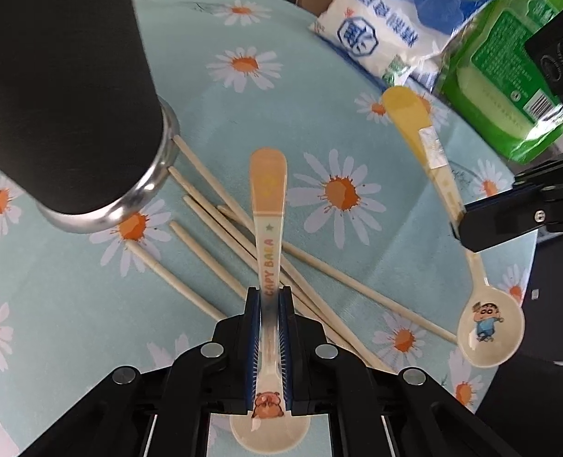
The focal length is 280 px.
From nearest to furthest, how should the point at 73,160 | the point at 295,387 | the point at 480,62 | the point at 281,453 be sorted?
the point at 295,387, the point at 73,160, the point at 281,453, the point at 480,62

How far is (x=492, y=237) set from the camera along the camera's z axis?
0.340ft

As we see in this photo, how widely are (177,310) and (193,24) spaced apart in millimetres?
262

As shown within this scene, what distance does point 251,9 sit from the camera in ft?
0.79

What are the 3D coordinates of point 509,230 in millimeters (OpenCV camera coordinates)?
(102, 1, 98)

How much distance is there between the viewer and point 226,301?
15.3cm

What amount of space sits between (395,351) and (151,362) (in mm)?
146

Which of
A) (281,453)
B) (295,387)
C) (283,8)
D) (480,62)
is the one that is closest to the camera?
(295,387)

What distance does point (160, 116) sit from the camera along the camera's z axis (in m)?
0.16

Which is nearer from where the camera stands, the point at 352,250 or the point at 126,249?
the point at 126,249

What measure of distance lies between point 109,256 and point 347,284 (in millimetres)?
145

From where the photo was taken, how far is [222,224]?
16.4cm

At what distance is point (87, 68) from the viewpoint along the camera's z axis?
0.245 ft

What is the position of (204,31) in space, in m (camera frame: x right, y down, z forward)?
(-0.072, -0.189, 0.218)

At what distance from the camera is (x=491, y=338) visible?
0.386ft

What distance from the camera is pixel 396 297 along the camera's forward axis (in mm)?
168

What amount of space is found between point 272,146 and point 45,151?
13.9 cm

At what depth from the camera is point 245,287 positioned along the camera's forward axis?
0.16 m

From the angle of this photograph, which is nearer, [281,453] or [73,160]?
[73,160]

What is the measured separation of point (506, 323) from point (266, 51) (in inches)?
10.71

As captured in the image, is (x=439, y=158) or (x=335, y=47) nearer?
(x=439, y=158)

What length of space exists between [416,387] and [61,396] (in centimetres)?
19.3

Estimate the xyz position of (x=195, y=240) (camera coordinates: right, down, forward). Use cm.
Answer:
(-5.0, 0.7, 16.0)
